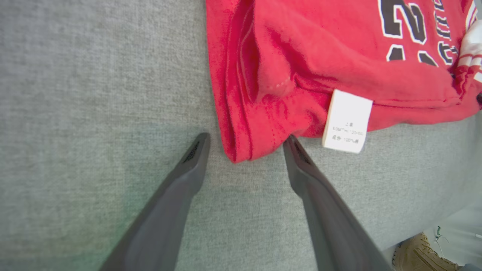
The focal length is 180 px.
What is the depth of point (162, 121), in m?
0.084
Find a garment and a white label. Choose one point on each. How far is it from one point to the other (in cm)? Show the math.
Garment: pixel (295, 49), depth: about 8.1 cm
White label: pixel (350, 107), depth: about 10.1 cm
Difference in the image plane: about 4.4 cm
Depth difference = 10.1 - 8.1 = 2.0 cm
Straight-line distance = sqrt(difference in the image plane^2 + depth difference^2) = sqrt(4.4^2 + 2.0^2) = 4.8 cm
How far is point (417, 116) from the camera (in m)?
0.132
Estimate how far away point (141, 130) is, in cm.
8.1
